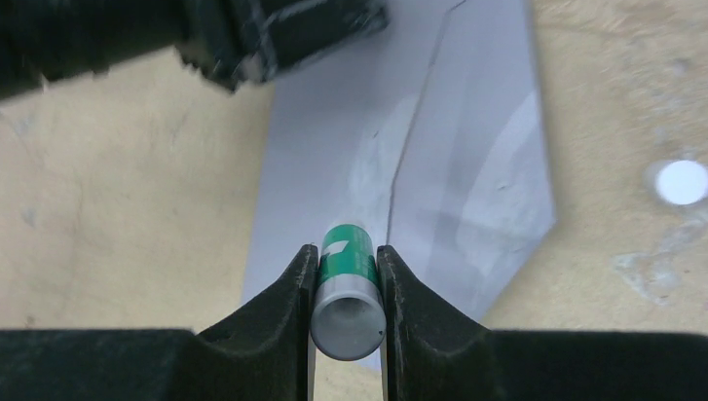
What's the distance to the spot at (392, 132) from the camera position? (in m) 0.235 metres, roughly.
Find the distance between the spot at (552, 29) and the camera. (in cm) About 21.0 centimetres.
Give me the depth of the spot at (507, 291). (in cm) Estimated at 22.6 centimetres.
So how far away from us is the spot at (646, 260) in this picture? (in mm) It's 206 millimetres away.
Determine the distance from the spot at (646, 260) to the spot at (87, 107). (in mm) I'd say 361 millimetres.
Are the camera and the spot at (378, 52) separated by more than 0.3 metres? no
